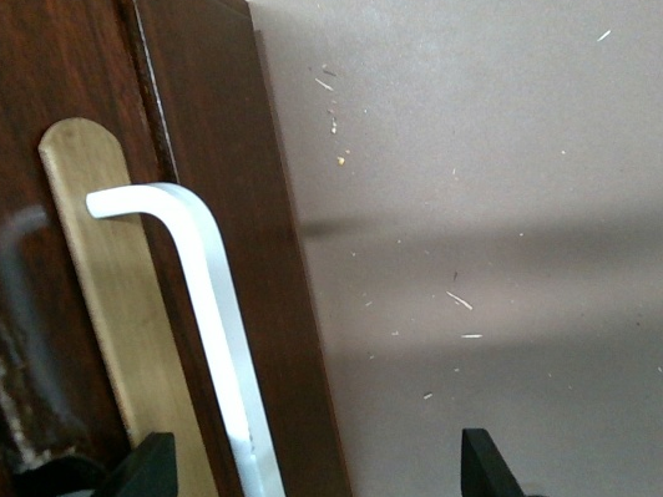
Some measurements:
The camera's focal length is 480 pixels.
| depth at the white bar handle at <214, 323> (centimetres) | 13.8 |
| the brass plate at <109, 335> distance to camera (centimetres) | 13.8 |
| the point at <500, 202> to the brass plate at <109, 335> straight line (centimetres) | 20.0 |
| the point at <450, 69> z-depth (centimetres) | 24.9 |
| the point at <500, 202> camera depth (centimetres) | 25.7 |
